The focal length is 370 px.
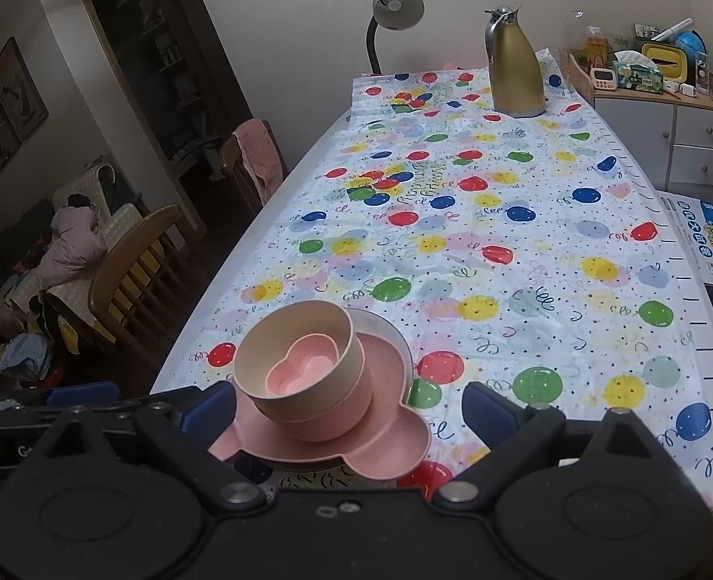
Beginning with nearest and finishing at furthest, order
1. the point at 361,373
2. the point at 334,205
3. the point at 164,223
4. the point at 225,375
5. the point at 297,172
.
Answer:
the point at 361,373, the point at 225,375, the point at 334,205, the point at 297,172, the point at 164,223

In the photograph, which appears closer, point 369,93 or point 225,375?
point 225,375

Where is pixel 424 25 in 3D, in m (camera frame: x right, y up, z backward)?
(0.236, 0.908, -1.030)

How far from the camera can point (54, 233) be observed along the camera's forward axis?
151.3cm

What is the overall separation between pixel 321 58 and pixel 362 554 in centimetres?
147.4

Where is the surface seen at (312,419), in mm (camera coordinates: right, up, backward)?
(-35, -105, -288)

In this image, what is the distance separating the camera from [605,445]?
6.4 cm

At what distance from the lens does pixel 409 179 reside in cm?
69.5

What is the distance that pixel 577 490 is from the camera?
51 mm

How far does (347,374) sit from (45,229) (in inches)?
112.50

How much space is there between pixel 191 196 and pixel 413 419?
3.28 metres

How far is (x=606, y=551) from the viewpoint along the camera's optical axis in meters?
0.04

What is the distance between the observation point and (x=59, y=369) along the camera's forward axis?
1716 mm

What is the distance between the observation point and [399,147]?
0.82 meters

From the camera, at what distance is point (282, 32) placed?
1.15 meters

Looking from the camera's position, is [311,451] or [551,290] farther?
[551,290]

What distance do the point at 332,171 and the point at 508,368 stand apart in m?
0.61

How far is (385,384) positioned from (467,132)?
2.175 ft

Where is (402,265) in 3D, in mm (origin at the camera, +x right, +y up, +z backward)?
(63, 34, -512)

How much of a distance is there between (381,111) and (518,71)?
1.412ft

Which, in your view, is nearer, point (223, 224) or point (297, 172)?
point (297, 172)

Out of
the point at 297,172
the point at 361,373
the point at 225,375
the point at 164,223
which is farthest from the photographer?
the point at 164,223

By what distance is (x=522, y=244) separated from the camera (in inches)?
18.77
